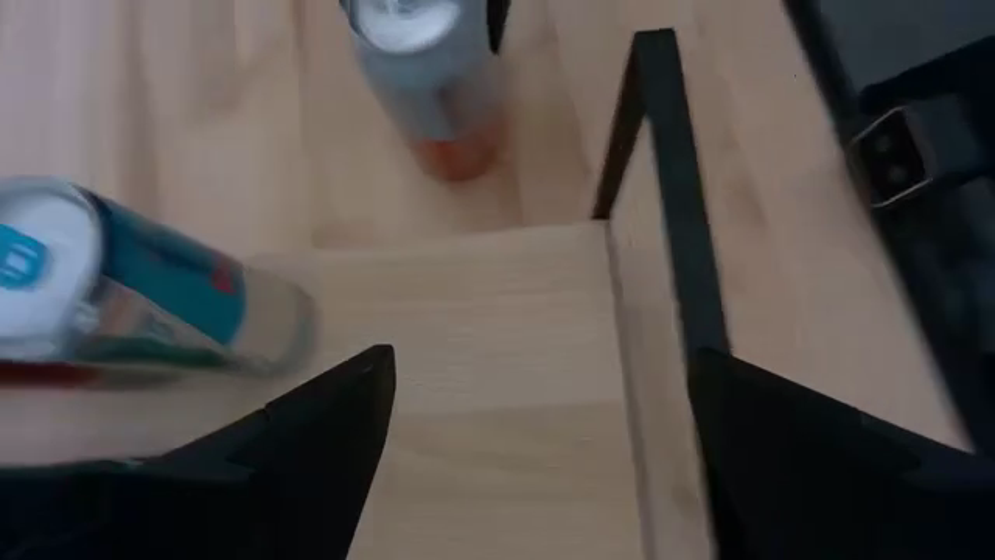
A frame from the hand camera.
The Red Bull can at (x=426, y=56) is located 16.8 cm from the end effector's fingertips.
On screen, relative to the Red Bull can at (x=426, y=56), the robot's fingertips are lower.
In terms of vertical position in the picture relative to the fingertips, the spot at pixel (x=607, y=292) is further up.
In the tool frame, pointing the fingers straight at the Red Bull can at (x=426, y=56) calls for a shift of 4.3 cm to the left and 7.4 cm up.
